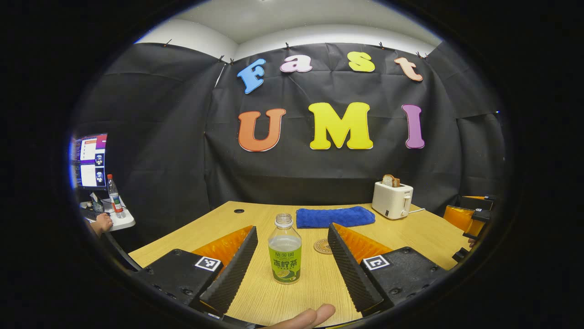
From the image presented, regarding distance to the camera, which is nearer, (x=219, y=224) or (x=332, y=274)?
(x=332, y=274)

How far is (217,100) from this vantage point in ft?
2.80

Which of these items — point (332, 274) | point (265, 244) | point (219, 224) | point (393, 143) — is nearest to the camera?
point (332, 274)

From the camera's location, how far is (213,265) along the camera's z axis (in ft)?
0.20

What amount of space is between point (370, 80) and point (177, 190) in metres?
1.40

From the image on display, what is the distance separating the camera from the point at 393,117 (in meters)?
0.64

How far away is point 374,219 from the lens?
0.49 meters

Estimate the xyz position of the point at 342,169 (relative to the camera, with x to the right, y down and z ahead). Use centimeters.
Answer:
(26.1, 1.2, 72.2)

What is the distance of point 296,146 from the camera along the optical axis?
0.77m

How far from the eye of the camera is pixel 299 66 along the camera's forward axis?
74.9 centimetres

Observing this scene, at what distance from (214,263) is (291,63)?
1.12 meters

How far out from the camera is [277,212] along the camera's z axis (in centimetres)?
66.6

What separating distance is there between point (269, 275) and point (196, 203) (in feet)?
2.51

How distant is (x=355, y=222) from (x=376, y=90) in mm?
836

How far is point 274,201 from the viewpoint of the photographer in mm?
806

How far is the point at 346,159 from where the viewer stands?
2.358ft

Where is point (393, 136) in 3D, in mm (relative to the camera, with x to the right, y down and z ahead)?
(561, -197, 650)

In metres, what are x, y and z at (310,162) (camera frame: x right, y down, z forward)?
(0.097, -0.031, 0.751)

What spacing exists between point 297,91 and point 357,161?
1.877ft

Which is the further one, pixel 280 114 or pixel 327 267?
pixel 280 114

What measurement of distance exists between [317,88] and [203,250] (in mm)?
914

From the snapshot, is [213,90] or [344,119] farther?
[213,90]

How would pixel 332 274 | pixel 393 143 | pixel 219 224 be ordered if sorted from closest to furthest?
pixel 332 274, pixel 219 224, pixel 393 143
